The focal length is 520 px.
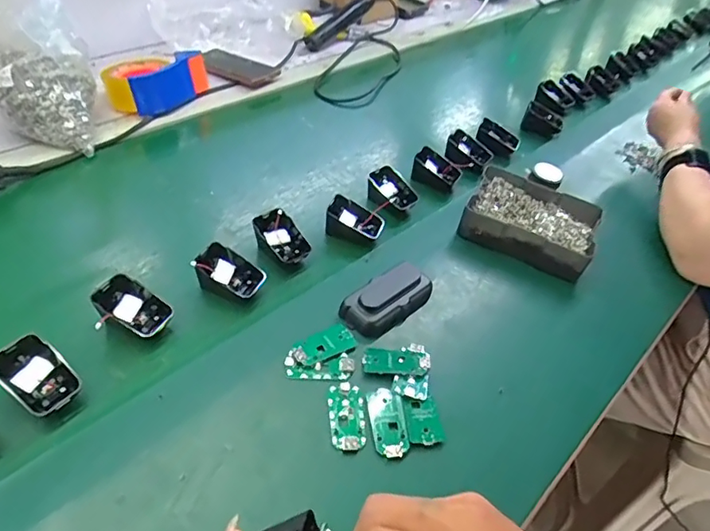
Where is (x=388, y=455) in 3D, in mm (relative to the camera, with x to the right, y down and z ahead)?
(28, 162, 440)

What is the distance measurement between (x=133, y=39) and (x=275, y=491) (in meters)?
0.92

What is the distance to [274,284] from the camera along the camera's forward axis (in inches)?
23.09

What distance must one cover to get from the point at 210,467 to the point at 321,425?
0.10 meters

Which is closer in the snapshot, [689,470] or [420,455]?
[420,455]

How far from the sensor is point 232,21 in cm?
101.1

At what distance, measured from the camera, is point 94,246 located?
77.8 centimetres

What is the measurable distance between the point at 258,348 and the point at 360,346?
10.0 cm

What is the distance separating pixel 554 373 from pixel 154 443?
0.42 metres

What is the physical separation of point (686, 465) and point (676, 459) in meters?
0.02

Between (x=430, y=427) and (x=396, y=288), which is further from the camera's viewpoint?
(x=396, y=288)

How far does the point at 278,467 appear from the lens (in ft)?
1.40

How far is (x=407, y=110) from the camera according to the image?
146.6cm

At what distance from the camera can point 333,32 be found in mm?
1106

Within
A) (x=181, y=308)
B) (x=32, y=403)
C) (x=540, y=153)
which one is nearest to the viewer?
(x=32, y=403)

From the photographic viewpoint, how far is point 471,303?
1.940 feet

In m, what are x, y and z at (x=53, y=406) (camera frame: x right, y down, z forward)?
(-0.251, 0.118, 0.431)

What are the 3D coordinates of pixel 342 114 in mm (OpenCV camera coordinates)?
(-22, -268, 916)

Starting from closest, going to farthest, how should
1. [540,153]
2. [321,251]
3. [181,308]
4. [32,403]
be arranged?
[32,403] → [181,308] → [321,251] → [540,153]

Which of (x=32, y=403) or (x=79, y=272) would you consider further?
(x=79, y=272)

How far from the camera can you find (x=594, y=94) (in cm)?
103.6

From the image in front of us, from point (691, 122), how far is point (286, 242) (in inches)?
25.05

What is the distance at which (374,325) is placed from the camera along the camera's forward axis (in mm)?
527
